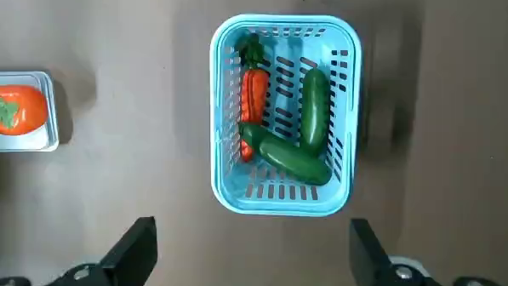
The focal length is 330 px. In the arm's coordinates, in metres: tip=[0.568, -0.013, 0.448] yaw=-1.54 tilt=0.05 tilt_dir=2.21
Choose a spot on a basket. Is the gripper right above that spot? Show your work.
Basket: at (286, 114)
Going straight down, the gripper lands at: (279, 100)
Gap right in the image: about 0.011 m
Gap up in the image: about -0.024 m
Image right, in the arm's axes = (cos(yaw), sin(yaw)) = (cos(-1.54), sin(-1.54)) = (0.031, -1.000)
Image up, in the arm's axes = (-sin(yaw), cos(yaw)) = (1.000, 0.031)
Move = gap right * image right + gap up * image up = 0.011 * (0.031, -1.000) + (-0.024) * (1.000, 0.031) = (-0.024, -0.012) m
Target = tip + move = (0.568, -0.013) + (-0.024, -0.012) = (0.544, -0.025) m
Length of the move = sqrt((-0.024)^2 + (-0.012)^2) = 0.027 m
Lined up (within 0.02 m)? 0.027 >= 0.02, so no
